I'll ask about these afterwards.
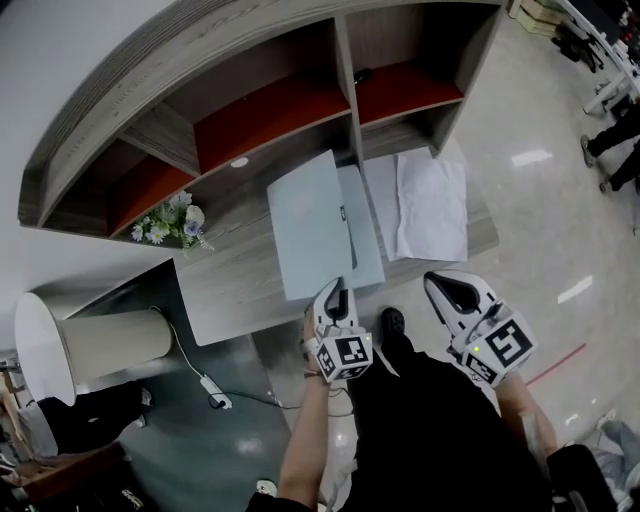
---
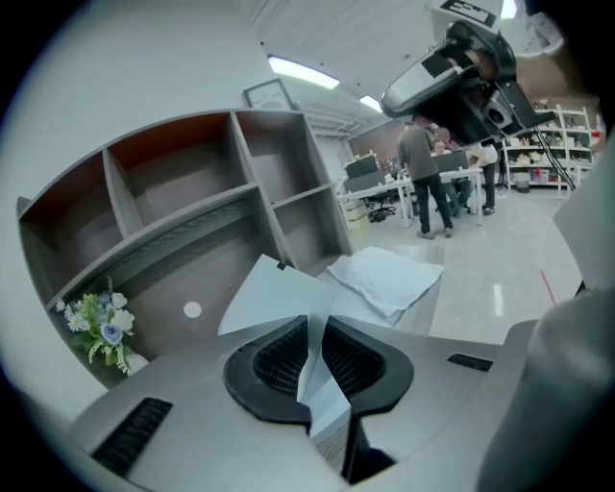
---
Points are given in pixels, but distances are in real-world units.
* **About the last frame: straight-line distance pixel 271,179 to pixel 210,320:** 50.6 cm
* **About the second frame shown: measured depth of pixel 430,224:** 196.0 cm
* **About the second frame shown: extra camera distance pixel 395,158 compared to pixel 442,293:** 177.5 cm
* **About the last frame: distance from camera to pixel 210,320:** 36.2 cm
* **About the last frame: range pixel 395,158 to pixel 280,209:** 253.4 cm
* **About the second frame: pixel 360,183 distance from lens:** 242.4 cm
